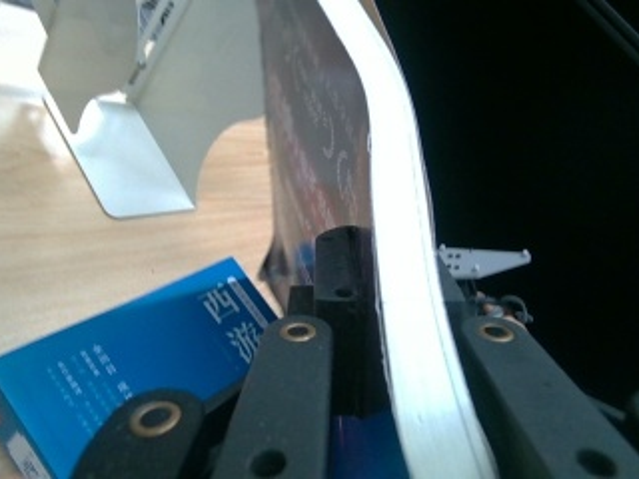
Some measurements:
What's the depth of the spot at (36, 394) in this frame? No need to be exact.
About 0.20 metres.

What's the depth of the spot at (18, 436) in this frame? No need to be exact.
About 0.19 metres.

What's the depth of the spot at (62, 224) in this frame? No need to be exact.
About 0.31 metres.

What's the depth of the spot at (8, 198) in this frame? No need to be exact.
About 0.30 metres.

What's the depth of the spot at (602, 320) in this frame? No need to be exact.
About 1.04 metres.

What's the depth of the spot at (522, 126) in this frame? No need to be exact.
About 1.10 metres.

